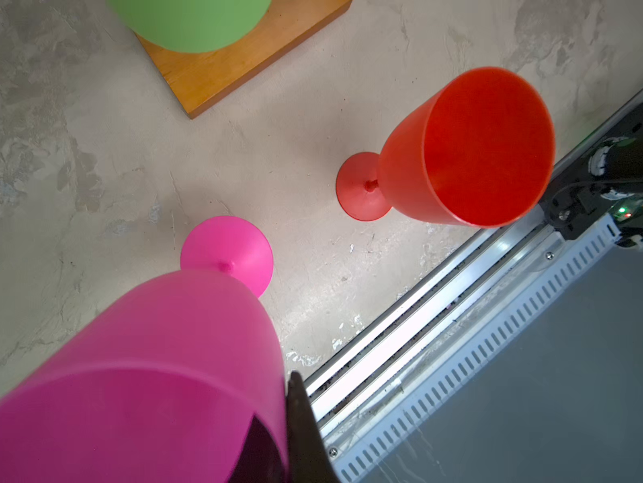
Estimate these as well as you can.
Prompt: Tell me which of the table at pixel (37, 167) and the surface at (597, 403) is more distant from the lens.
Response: the surface at (597, 403)

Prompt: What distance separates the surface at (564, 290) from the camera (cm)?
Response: 40.1 centimeters

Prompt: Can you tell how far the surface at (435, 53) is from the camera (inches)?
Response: 13.3 inches

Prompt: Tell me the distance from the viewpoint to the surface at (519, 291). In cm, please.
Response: 38.5 centimeters

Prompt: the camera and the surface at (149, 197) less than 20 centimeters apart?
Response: no

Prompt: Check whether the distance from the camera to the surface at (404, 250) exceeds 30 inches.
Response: no

